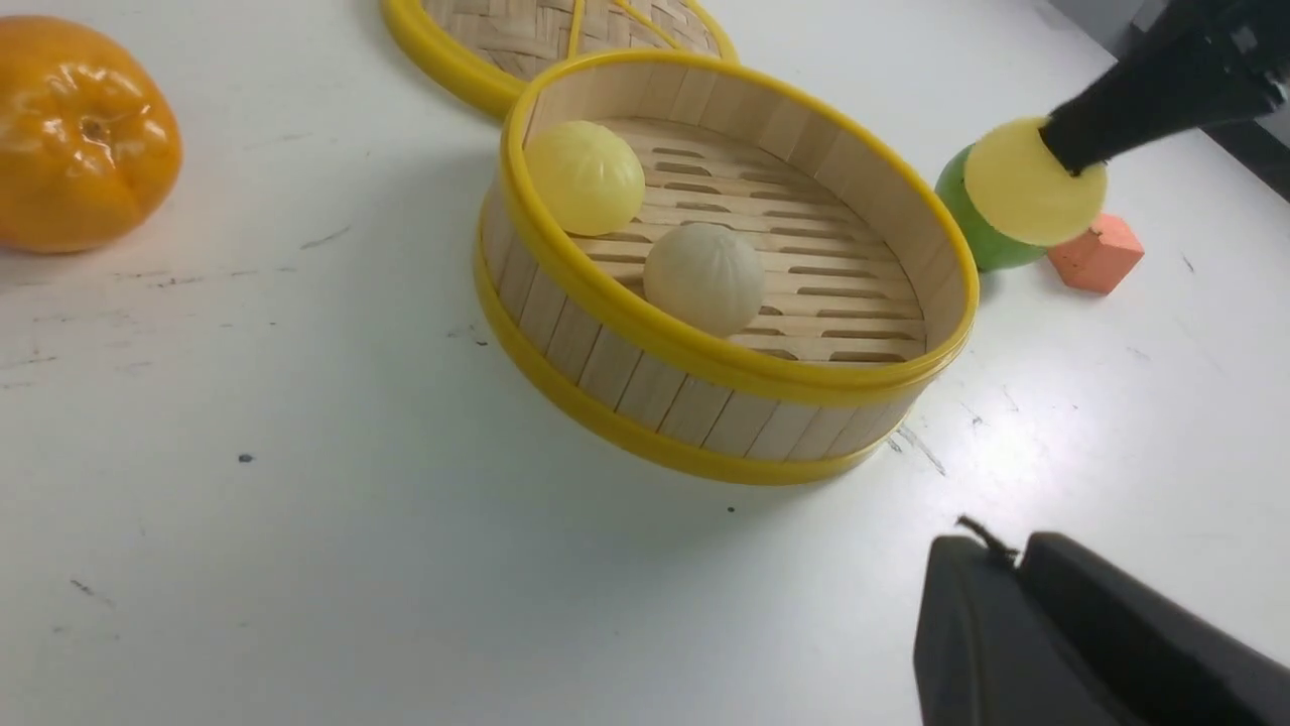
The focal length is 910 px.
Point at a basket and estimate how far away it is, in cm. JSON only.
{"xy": [706, 348], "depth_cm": 32.7}
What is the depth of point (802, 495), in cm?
38.1
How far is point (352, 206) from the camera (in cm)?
40.7
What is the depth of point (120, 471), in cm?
28.9
